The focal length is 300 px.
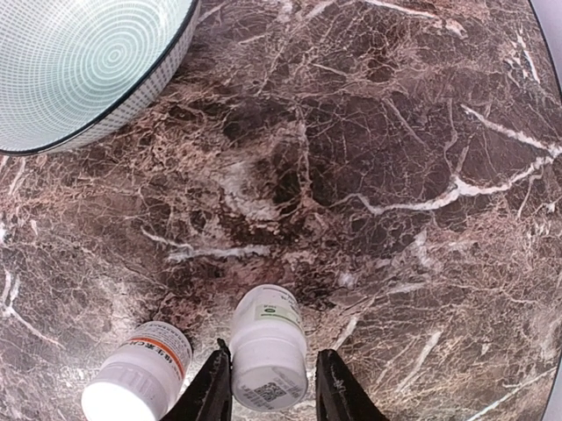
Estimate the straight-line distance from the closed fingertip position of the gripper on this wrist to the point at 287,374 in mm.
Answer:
11

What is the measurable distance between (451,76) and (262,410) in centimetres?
18.7

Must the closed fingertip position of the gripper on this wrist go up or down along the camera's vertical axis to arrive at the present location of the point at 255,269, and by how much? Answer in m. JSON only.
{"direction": "up", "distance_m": 0.025}

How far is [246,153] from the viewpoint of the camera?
0.135 m

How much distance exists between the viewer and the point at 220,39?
0.439 ft

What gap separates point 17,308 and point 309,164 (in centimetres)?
18.8

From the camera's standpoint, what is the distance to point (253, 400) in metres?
0.085

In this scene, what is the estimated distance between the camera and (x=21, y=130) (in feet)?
0.282

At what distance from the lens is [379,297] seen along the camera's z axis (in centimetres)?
13.8

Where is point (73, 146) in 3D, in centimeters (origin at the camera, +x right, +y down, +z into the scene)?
(-6.7, -2.2, 8.4)

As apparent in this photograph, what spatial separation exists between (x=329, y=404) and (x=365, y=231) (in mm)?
84

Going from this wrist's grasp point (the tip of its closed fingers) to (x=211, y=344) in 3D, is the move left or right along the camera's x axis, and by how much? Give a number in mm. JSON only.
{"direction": "left", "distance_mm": 30}

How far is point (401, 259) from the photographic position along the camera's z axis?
0.456 feet

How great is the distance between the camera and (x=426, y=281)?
0.140m

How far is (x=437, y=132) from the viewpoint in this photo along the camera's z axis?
0.140 metres

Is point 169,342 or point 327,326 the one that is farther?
point 327,326

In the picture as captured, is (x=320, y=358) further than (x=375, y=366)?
No

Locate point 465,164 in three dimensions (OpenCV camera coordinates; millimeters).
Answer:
(106, -26, 141)

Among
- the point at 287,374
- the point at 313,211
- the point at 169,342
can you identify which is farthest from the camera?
the point at 313,211

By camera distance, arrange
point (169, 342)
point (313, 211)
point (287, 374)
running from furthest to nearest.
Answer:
point (313, 211) → point (169, 342) → point (287, 374)

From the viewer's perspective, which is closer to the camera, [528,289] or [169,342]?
[169,342]

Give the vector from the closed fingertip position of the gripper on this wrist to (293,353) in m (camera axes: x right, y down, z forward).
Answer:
(0.006, -0.006, -0.003)

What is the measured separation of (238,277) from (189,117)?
0.078 m

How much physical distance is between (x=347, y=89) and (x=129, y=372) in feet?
0.500

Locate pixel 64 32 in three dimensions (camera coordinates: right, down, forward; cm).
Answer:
(-10.4, -8.9, 10.7)

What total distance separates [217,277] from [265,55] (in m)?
0.109

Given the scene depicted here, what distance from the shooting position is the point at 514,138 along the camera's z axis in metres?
0.143
